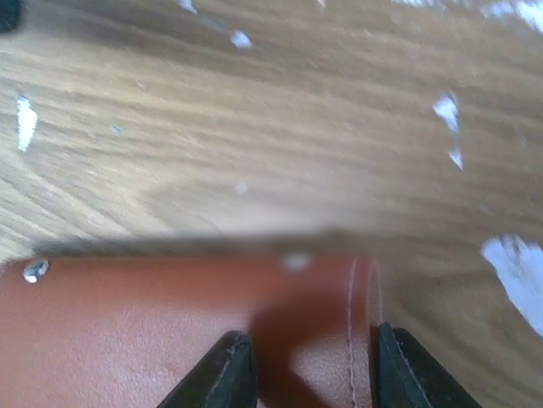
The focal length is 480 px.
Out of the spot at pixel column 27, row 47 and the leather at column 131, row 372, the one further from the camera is the spot at pixel column 27, row 47.
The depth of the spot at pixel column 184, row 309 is 10.5 cm.
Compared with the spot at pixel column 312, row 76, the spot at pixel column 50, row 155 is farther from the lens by 3.5 cm.
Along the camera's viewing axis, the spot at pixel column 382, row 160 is 9.9 cm out.
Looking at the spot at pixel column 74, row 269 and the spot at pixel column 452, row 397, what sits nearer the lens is the spot at pixel column 452, row 397.
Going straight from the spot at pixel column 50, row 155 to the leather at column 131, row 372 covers 6.6 cm.
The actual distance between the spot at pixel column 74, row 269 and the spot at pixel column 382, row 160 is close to 8.3 cm.
